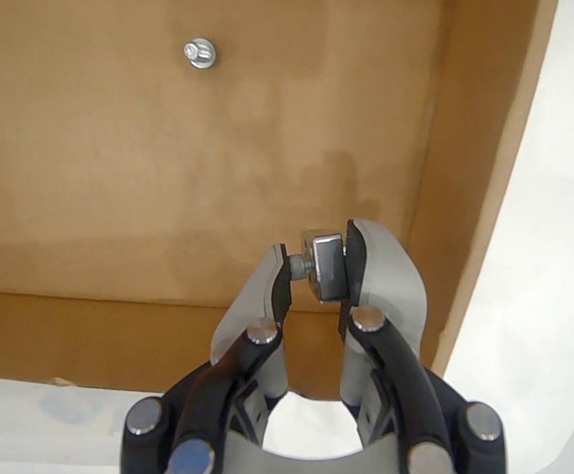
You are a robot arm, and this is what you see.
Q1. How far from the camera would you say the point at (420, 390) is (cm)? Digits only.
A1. 6.9

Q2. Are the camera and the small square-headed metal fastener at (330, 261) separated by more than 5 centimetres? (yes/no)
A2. yes

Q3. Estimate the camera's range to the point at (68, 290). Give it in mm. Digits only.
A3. 210

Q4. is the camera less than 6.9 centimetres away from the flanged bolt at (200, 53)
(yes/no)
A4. no

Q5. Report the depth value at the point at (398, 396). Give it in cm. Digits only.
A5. 6.9

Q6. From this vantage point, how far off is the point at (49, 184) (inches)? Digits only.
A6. 7.0

